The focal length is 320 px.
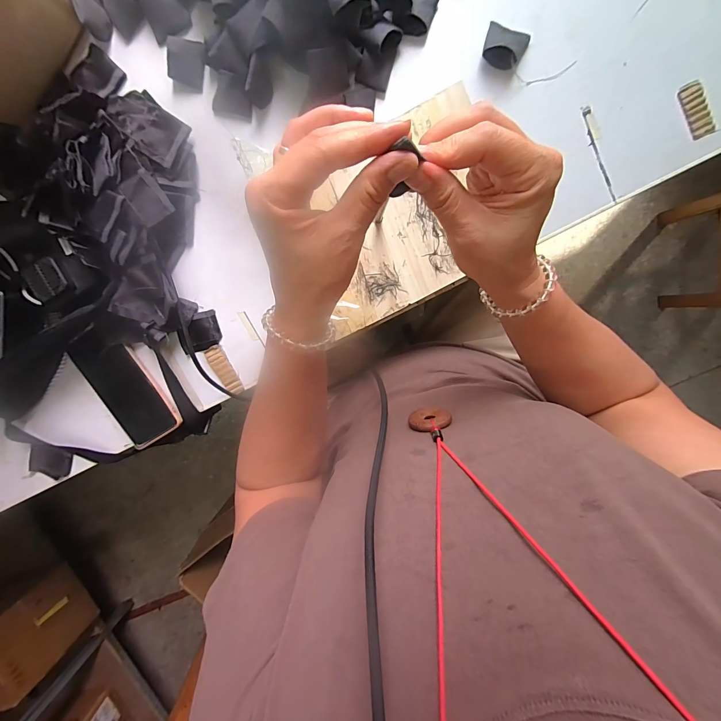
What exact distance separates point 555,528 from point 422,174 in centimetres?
21.8

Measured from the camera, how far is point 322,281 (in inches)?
7.68

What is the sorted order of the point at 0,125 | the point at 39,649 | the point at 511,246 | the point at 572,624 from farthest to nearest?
the point at 39,649, the point at 0,125, the point at 511,246, the point at 572,624

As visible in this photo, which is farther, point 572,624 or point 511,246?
point 511,246

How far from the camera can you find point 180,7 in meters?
0.344

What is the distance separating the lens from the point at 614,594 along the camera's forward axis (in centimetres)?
15.9

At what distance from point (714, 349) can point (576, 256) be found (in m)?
0.553

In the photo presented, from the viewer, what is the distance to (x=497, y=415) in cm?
26.3

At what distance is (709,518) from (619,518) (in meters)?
0.043

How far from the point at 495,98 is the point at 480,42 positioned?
54 mm

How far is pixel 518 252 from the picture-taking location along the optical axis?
0.203 meters

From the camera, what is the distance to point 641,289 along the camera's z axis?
1064mm

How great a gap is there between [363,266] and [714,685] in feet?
1.208

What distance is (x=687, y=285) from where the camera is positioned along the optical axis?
1074 millimetres

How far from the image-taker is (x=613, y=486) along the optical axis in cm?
19.4

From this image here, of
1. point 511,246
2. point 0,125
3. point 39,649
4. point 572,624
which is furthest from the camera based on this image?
point 39,649

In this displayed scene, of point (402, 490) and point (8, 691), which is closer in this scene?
point (402, 490)

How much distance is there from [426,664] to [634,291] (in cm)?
131.1

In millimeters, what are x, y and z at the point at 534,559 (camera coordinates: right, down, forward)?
(99, 113, 182)

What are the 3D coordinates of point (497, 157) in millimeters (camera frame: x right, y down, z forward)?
(74, -109, 173)

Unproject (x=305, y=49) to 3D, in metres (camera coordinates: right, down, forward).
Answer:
(-0.054, -0.305, 0.314)

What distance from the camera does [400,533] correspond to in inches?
8.10

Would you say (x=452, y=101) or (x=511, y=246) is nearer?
(x=511, y=246)
